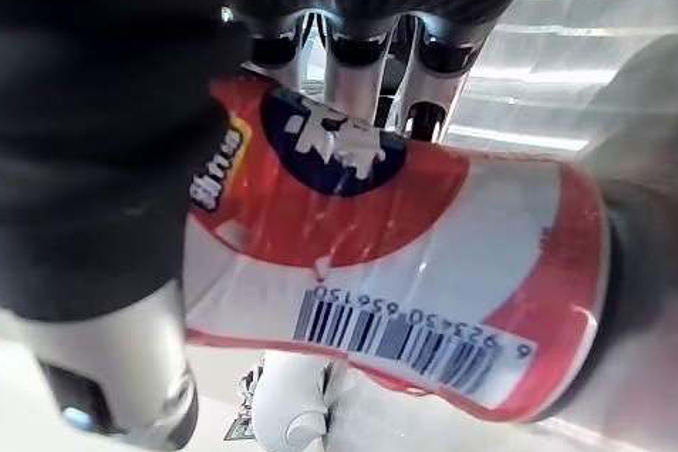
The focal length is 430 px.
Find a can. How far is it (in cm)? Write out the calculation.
Location: (445, 269)
Opposite edges: (361, 369), (422, 142)
Size in the image = sqrt((422 - 361)**2 + (369 - 142)**2) = 235 px
Real size ~ 4.8 cm
Distance from the camera = focal length * real size / size in the image = 430 * 4.8 / 235 = 8.8 cm
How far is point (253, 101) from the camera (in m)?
0.085
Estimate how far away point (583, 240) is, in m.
0.079
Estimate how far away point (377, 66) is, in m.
0.124
